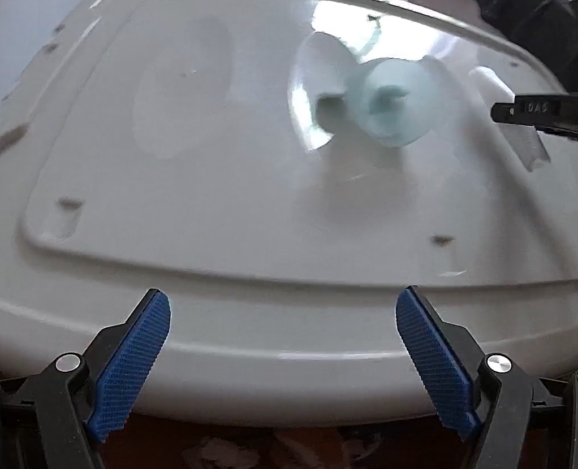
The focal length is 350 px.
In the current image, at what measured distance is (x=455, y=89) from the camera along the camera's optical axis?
298 millimetres

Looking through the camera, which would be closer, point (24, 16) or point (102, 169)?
point (102, 169)

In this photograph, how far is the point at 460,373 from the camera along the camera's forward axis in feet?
0.236

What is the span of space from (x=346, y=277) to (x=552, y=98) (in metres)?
0.183

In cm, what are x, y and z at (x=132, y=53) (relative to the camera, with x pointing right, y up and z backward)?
(-13.0, 14.7, -23.7)

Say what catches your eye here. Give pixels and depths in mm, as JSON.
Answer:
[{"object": "cup", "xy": [389, 103], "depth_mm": 220}, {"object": "foam roll", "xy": [525, 145], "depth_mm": 240}]

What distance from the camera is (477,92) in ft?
1.006

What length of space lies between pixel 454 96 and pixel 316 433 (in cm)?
39.8

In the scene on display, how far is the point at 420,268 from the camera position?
19.1 cm

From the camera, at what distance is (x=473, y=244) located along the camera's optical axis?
0.680 ft

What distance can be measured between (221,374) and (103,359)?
0.075m

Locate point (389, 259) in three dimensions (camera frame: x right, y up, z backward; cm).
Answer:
(5.7, -1.4, -19.1)

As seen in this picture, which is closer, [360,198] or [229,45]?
[360,198]

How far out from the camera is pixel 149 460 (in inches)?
13.73

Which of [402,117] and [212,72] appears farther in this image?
[212,72]

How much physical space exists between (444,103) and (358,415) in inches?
10.58

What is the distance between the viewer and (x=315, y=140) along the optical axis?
0.224 meters

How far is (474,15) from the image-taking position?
0.635 metres
